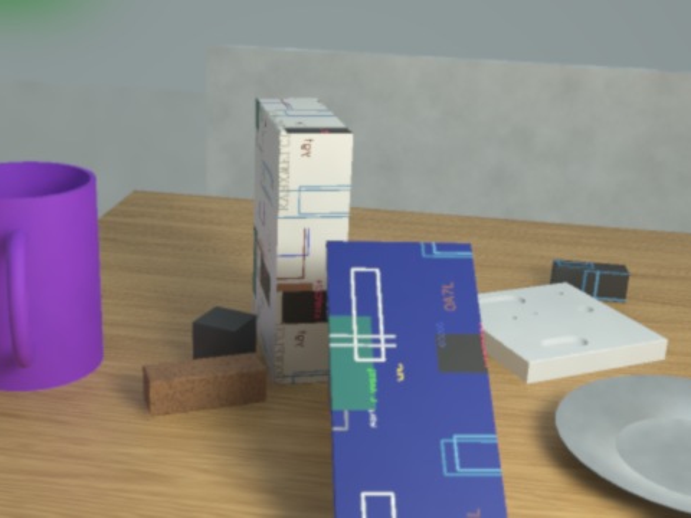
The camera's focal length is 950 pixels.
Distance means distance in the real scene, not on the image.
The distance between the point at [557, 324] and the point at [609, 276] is 9.7 cm.
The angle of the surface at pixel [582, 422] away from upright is 76 degrees.
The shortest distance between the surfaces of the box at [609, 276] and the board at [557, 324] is 0.4 cm.
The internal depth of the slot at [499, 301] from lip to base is 0.3 cm.
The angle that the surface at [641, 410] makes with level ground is 29 degrees.
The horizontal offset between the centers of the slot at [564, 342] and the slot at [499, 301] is 7.1 cm.
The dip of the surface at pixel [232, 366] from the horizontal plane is 2 degrees.
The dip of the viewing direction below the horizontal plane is 20 degrees.
